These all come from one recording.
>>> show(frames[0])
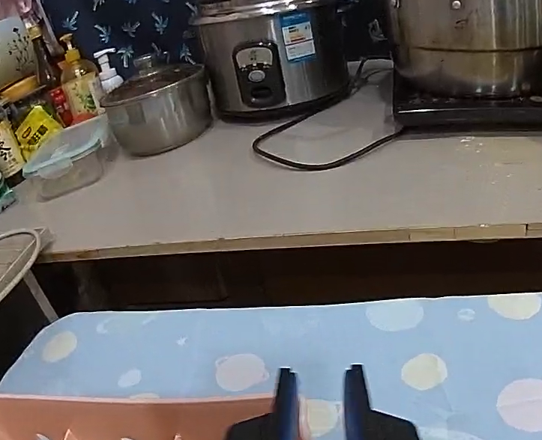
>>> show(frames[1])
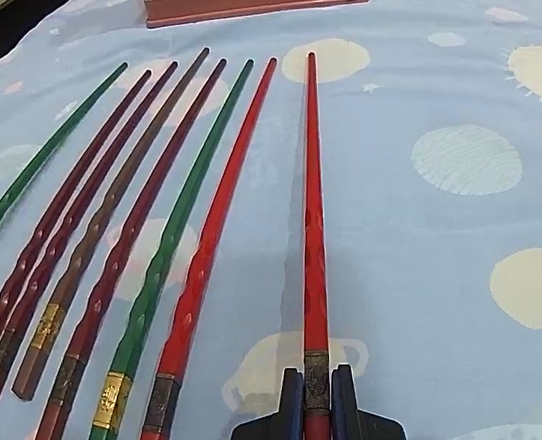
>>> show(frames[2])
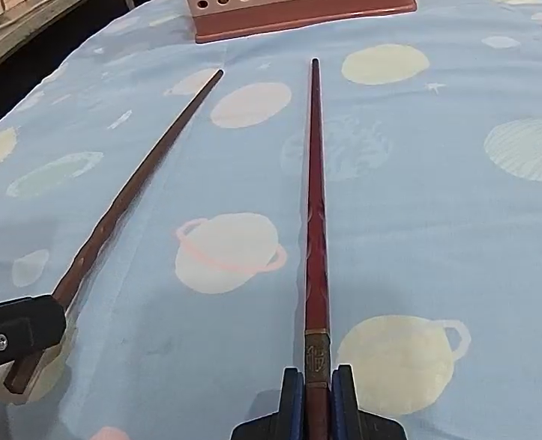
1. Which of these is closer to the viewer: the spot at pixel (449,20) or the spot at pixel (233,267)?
The spot at pixel (233,267) is nearer.
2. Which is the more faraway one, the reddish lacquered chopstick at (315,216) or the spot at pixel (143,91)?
It would be the spot at pixel (143,91).
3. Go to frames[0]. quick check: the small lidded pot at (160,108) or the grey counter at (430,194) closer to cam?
The grey counter.
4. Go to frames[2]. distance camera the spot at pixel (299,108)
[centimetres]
Its depth is about 24.5 cm.
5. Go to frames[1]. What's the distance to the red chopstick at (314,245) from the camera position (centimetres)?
Close to 16.2 cm.
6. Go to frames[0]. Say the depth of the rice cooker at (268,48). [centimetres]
About 66.9 cm from the camera.
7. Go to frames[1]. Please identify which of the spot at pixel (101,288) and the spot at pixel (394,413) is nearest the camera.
The closer one is the spot at pixel (394,413).
